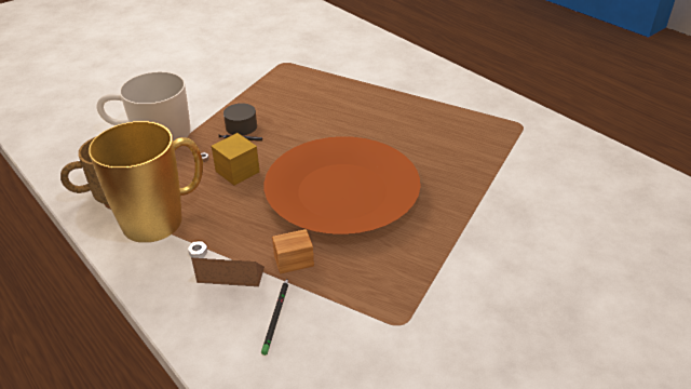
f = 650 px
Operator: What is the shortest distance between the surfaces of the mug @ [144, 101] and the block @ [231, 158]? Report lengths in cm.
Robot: 9 cm
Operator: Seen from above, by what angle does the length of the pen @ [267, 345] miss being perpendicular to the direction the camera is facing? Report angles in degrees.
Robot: 81 degrees
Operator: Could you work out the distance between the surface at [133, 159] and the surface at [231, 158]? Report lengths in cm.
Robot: 12 cm
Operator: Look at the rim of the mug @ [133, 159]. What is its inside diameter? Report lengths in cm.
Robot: 9 cm
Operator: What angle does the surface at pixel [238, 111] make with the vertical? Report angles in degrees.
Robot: 90 degrees
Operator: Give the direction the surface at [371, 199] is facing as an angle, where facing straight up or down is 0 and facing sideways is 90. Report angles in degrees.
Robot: 0 degrees
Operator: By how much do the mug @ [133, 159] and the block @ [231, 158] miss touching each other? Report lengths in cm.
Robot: 4 cm
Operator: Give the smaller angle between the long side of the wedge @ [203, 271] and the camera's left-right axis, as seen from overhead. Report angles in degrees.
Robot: 6 degrees
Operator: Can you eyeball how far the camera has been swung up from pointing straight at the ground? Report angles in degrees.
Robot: 51 degrees
